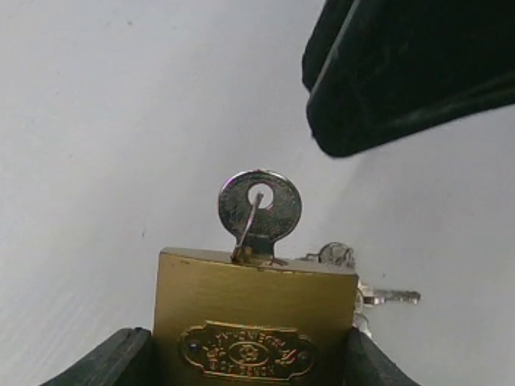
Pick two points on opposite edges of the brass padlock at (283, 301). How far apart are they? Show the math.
Real span ≈ 4.7 cm
Edges: (158, 287), (354, 309)
Span in the image = sqrt((354 - 158)^2 + (309 - 287)^2) = 197 px
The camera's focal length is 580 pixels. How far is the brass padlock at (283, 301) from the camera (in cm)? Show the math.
Distance from the camera = focal length * real span / span in the image = 580 * 4.7 / 197 = 13.8 cm
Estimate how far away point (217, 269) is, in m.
0.133
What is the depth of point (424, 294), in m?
0.262
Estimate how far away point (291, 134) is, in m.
0.281
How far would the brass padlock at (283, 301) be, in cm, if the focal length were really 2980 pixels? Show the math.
Distance from the camera = focal length * real span / span in the image = 2980 * 4.7 / 197 = 71.1 cm
